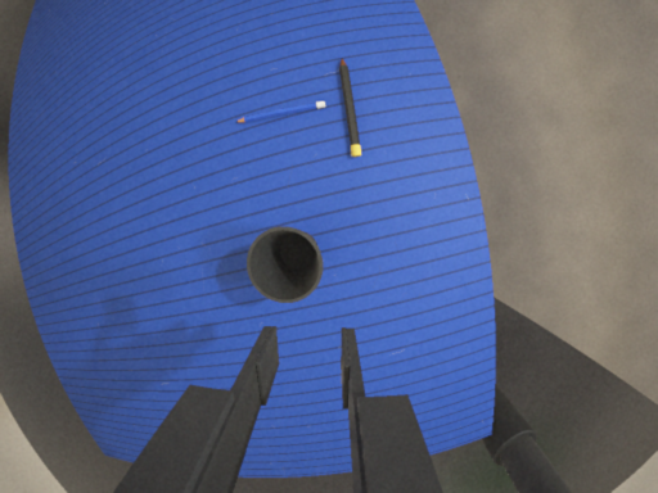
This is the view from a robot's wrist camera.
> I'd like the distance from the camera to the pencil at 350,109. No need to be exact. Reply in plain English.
From the lens, the pencil at 350,109 is about 29 cm away.
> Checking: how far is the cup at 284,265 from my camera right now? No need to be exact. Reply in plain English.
Measured from the camera, the cup at 284,265 is 31 cm away.
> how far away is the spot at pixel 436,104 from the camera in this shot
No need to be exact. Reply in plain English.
From where the picture was taken, the spot at pixel 436,104 is about 29 cm away.
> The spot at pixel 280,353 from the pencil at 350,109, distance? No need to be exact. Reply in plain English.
The distance separating the spot at pixel 280,353 and the pencil at 350,109 is roughly 30 cm.
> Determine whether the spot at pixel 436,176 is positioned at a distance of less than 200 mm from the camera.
No.
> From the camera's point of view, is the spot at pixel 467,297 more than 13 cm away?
Yes.
